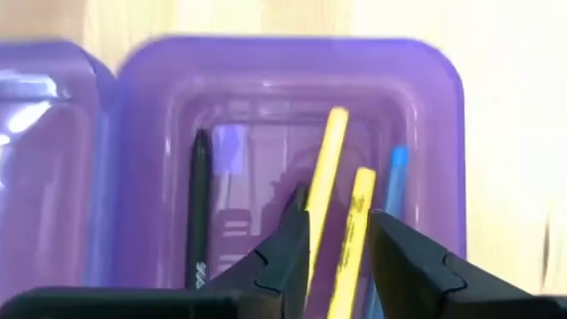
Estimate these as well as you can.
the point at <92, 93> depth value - 16 cm
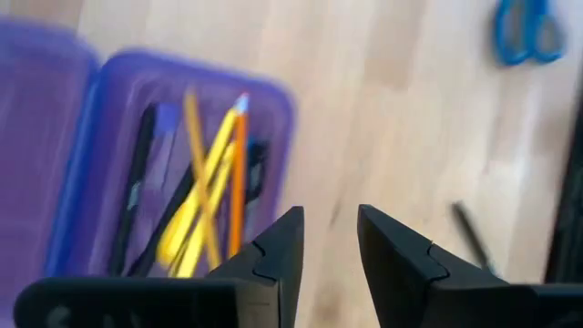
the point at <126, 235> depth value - 23 cm
